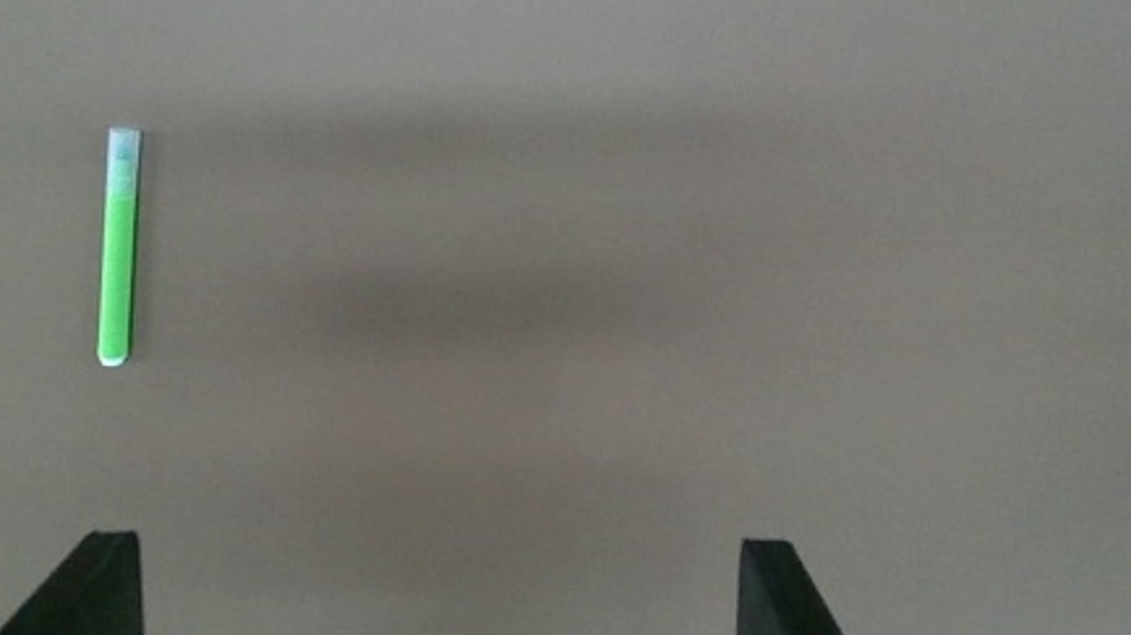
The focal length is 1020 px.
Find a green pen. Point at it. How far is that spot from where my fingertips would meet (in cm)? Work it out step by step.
Where the fingertips would meet: pixel (443, 558), depth ≈ 16.4 cm
Green pen: pixel (118, 249), depth ≈ 54.1 cm
Forward = object depth − fingertip depth = 54.1 − 16.4 = 37.7 cm
Right of the fingertips ≈ -19.7 cm
Down from the fingertips ≈ -2.3 cm
Total distance = √(forward² + right² + down²) = √(37.7² + (-19.7)² + (-2.3)²) = 42.6 cm
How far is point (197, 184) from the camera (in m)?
0.54
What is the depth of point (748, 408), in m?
0.57
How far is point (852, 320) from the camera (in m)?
0.56
